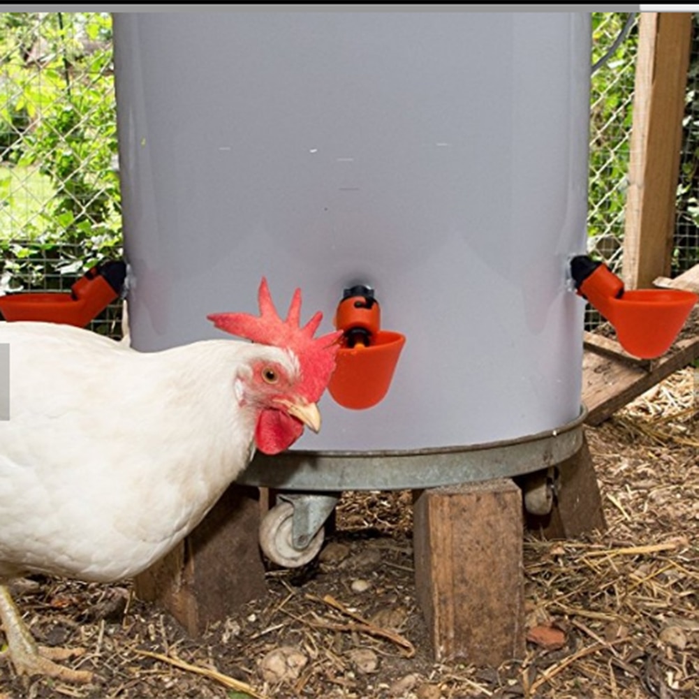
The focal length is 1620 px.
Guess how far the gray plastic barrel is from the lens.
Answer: 1.29 m.
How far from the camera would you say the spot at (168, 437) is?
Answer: 1.23 m.
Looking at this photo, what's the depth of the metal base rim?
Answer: 1.34 m.
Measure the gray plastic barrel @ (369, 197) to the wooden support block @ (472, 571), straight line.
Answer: 0.33 m.
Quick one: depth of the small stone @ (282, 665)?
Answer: 1.37 m.
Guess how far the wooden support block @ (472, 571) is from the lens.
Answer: 1.36 m.
